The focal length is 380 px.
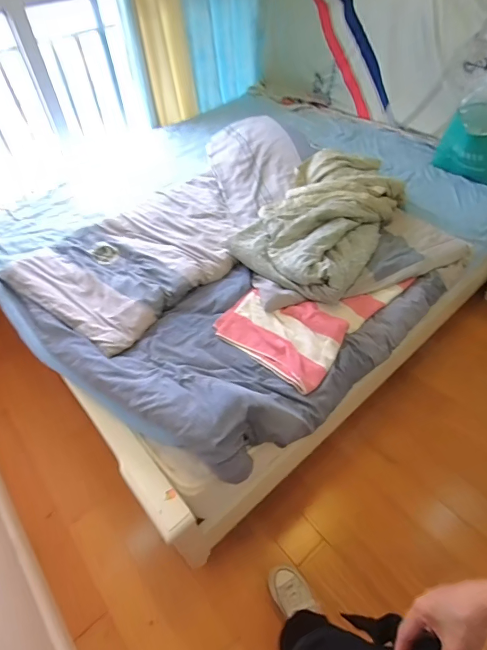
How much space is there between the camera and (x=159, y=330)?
1192 mm

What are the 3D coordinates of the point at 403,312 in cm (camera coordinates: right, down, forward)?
(50.1, -3.9, 120.4)

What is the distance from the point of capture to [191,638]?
1.136 meters

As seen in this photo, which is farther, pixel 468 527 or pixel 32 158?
pixel 32 158

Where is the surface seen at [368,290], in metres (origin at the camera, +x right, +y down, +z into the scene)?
(0.411, -0.115, 1.264)

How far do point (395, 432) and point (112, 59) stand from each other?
2567 mm

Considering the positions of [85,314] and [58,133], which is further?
[58,133]

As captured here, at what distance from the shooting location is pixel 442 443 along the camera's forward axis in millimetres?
1540

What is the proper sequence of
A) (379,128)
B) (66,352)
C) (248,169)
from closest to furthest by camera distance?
(66,352), (248,169), (379,128)

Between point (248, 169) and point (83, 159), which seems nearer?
point (248, 169)

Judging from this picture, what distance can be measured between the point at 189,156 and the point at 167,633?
2123mm

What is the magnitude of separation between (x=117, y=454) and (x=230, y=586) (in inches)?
24.35

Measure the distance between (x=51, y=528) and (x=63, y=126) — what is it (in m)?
2.119

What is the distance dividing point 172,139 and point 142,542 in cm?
212.2

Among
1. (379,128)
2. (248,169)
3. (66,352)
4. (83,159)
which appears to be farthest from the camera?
(83,159)

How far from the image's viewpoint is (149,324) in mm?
1188

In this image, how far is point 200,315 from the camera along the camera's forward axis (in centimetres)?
123.0

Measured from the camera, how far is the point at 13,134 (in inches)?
88.25

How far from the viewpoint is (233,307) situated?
4.108 feet

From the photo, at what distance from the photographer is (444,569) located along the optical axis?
1.261 metres

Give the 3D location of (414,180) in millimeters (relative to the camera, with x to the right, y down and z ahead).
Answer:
(858, -724, 1925)

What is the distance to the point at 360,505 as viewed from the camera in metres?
1.402

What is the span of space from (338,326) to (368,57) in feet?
5.993
